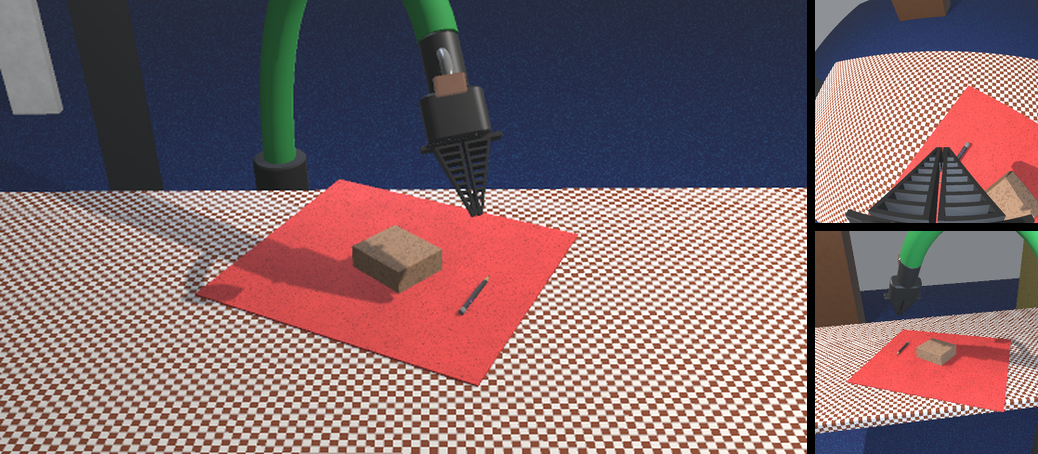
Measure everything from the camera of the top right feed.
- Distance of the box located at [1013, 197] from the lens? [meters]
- Around 0.17m.
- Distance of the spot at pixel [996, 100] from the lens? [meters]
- Around 0.28m.
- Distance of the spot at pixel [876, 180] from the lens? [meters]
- Around 0.28m.
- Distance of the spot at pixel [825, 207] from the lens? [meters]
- Around 0.29m.
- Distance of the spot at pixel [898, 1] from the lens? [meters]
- Around 1.79m.
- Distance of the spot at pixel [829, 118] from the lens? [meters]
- Around 0.41m.
